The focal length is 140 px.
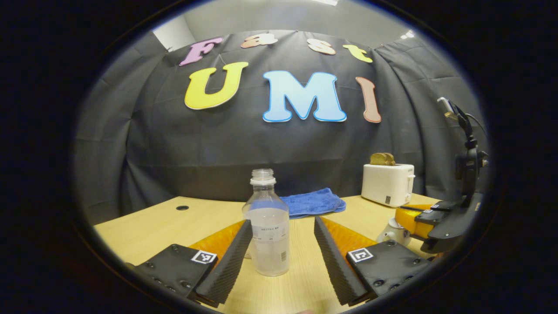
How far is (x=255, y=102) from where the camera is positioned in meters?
0.605

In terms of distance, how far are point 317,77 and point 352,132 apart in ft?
1.269

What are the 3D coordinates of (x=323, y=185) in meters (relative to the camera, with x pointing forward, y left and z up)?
(0.621, -0.205, -0.138)

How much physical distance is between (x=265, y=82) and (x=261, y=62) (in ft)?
0.605

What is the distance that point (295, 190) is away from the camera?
613 millimetres

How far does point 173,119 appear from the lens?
0.576 m

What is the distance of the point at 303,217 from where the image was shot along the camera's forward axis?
0.432 m

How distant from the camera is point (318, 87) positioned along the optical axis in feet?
2.025

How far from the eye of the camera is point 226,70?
0.597m

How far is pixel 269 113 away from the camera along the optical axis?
23.75 inches

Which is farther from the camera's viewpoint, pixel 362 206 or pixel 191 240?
pixel 362 206

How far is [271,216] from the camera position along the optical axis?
0.160 m

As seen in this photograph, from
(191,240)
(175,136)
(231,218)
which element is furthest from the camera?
(175,136)

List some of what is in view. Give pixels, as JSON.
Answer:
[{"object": "water bottle", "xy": [267, 226]}, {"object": "teapot", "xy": [393, 232]}]

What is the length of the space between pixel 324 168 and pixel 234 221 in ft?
1.498

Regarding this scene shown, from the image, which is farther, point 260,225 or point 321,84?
point 321,84

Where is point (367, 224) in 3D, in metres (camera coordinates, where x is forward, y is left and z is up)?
(0.318, -0.268, -0.225)

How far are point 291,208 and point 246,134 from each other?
400 millimetres
